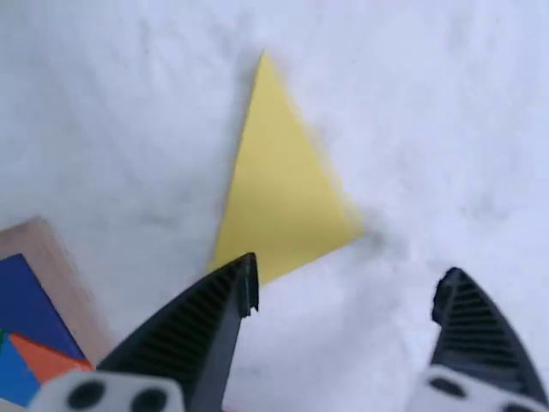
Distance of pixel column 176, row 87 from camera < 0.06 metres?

No

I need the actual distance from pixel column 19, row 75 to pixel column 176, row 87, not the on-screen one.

The straight-line distance between pixel column 19, row 75 and pixel column 176, row 87 is 0.057 metres.

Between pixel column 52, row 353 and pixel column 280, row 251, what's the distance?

Straight-line distance, pixel column 52, row 353 to pixel column 280, row 251: 0.106 metres.

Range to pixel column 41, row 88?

The distance from the camera to pixel column 41, row 88 is 0.138 metres.

